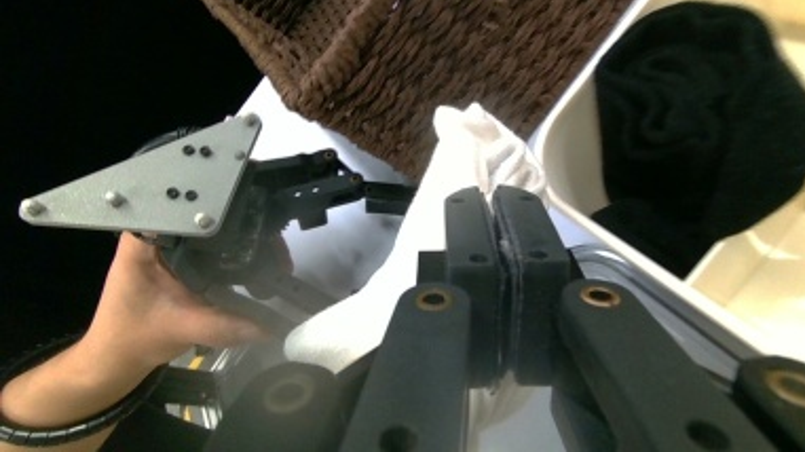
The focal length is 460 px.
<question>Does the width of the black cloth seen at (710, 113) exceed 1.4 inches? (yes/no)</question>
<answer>yes</answer>
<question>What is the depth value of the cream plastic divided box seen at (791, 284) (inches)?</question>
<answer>Looks like 6.3 inches.</answer>
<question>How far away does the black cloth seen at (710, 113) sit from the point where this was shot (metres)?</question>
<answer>Approximately 0.130 metres.</answer>
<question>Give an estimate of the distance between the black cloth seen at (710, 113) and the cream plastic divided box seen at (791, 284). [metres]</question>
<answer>0.077 metres</answer>
